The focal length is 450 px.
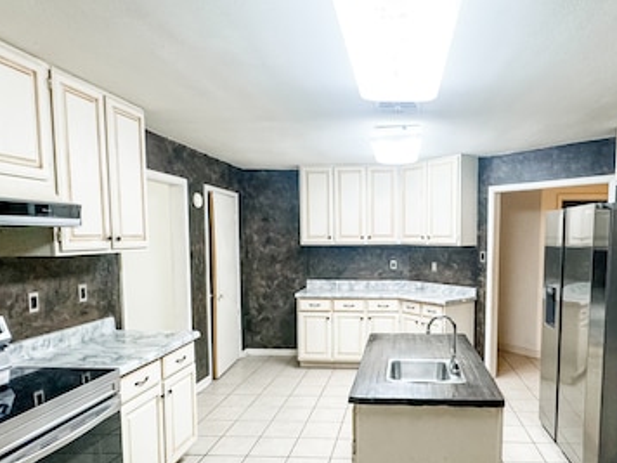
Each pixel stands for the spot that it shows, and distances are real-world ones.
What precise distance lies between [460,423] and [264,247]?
4.25 m

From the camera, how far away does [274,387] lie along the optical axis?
455 cm

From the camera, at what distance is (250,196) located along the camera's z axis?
584cm

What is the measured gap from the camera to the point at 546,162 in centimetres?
401

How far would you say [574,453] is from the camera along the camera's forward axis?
2.55 meters

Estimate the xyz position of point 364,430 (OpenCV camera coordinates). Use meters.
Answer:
(0.24, 0.84, 1.81)

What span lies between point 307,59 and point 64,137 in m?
1.33

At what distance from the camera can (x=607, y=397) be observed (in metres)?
2.33

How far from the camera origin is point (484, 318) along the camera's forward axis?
15.0ft

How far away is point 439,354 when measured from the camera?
2.42 meters

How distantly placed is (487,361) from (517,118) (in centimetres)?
261

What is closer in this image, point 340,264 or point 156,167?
point 156,167

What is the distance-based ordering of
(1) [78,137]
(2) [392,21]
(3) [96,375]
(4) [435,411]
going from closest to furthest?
(2) [392,21], (4) [435,411], (3) [96,375], (1) [78,137]

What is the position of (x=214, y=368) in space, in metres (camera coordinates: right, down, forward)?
(-0.95, 1.46, 4.87)

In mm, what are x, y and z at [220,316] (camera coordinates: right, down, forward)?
(-910, 960, 5143)

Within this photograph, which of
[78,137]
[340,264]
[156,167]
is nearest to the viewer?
[78,137]

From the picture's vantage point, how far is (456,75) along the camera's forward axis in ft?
7.74

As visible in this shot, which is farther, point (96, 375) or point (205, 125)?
point (205, 125)

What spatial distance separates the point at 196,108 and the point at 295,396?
2.65m

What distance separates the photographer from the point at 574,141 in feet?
12.1

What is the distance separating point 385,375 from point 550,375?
1789mm

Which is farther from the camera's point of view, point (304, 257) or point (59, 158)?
point (304, 257)

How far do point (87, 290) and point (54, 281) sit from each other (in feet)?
0.96
